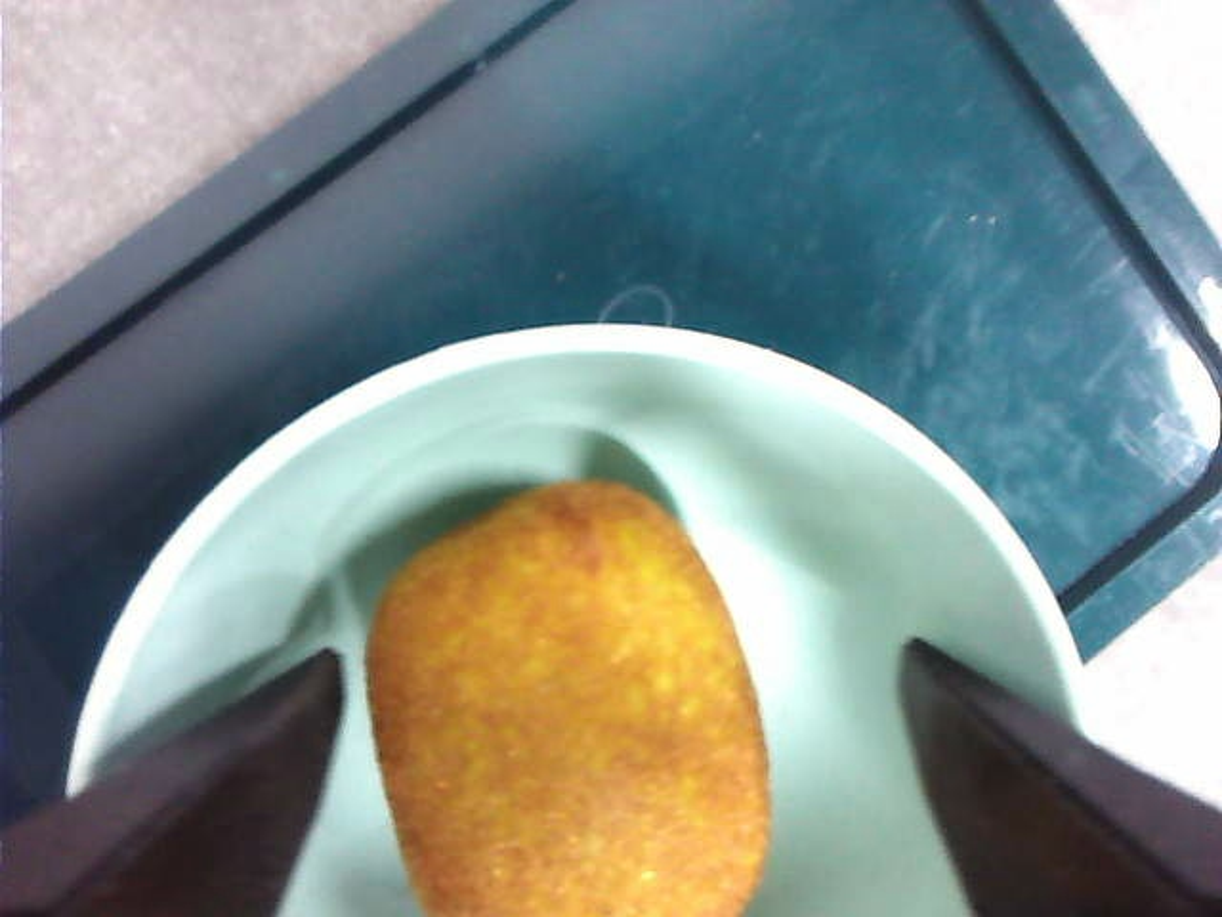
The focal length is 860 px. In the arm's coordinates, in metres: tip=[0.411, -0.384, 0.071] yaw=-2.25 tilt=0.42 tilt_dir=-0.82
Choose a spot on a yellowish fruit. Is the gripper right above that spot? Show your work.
Yellowish fruit: pixel (569, 702)
Going straight down, the gripper lands at: (632, 668)
Offset right in the image ≈ -0.009 m
Offset up in the image ≈ -0.002 m
Image right, in the arm's axes = (cos(yaw), sin(yaw)) = (cos(-2.25), sin(-2.25)) = (-0.628, -0.778)
Image up, in the arm's axes = (-sin(yaw), cos(yaw)) = (0.778, -0.628)
Move = offset right × image right + offset up × image up = -0.009 × (-0.628, -0.778) + (-0.002) × (0.778, -0.628) = (0.004, 0.008) m
New position = tip + move = (0.411, -0.384) + (0.004, 0.008) = (0.415, -0.376) m
Length of the move = √(0.004² + 0.008²) = 0.009 m
Lined up (within 0.02 m)? 0.009 < 0.02, so yes
